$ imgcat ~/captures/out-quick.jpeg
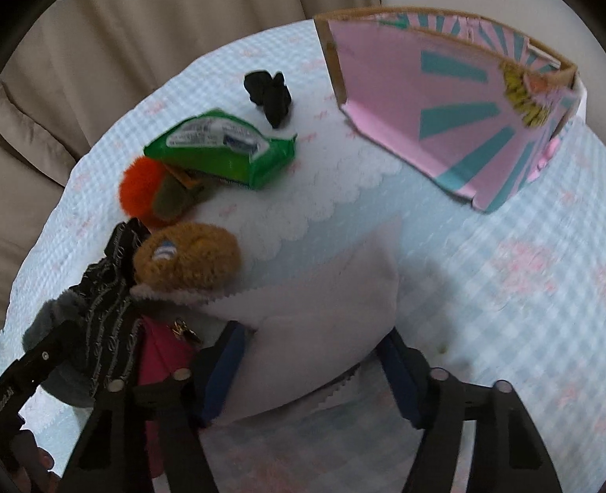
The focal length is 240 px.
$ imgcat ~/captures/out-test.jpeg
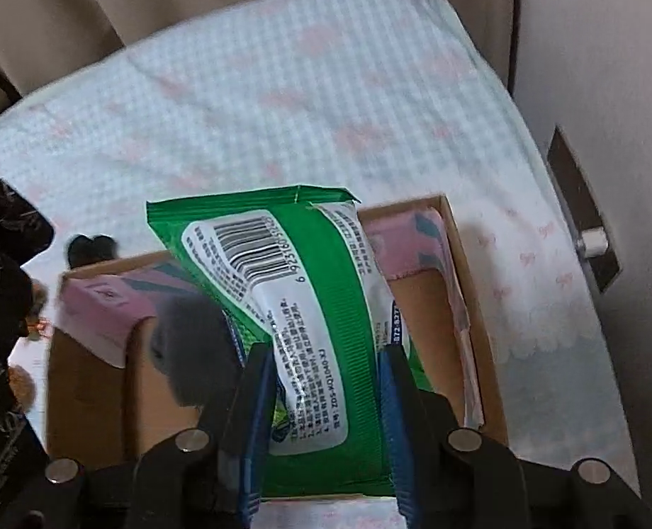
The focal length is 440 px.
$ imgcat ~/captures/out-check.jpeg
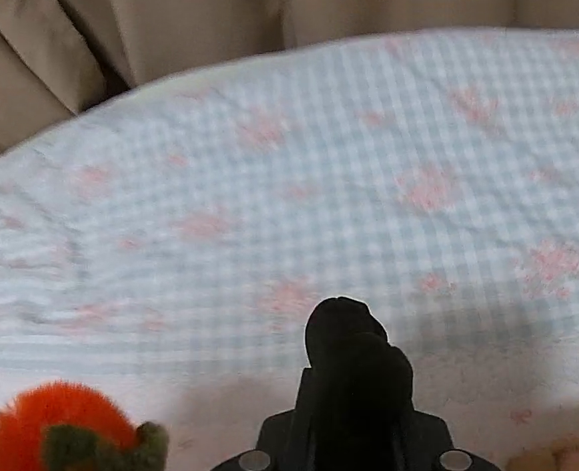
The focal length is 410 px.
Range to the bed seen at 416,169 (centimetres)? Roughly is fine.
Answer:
From the viewpoint of this photo, the bed seen at 416,169 is 32 cm away.
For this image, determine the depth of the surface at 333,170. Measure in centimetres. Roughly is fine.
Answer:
The distance between the camera and the surface at 333,170 comes out to 34 cm.
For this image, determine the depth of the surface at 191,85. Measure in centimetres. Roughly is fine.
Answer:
The camera sees the surface at 191,85 at a depth of 45 cm.
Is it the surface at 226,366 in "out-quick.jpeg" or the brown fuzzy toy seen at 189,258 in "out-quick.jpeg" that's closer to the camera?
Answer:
Between the surface at 226,366 in "out-quick.jpeg" and the brown fuzzy toy seen at 189,258 in "out-quick.jpeg", the one more in the foreground is the surface at 226,366 in "out-quick.jpeg".
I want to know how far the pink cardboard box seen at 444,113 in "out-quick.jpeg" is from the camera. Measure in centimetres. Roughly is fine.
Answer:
The camera sees the pink cardboard box seen at 444,113 in "out-quick.jpeg" at a depth of 10 cm.
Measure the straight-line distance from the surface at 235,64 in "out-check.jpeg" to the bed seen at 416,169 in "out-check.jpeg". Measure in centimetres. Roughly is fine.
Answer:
Between the surface at 235,64 in "out-check.jpeg" and the bed seen at 416,169 in "out-check.jpeg", the distance is 26 cm.
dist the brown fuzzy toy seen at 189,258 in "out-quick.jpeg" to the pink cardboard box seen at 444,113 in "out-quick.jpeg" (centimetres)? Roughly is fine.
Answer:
The real-world distance between the brown fuzzy toy seen at 189,258 in "out-quick.jpeg" and the pink cardboard box seen at 444,113 in "out-quick.jpeg" is approximately 16 cm.
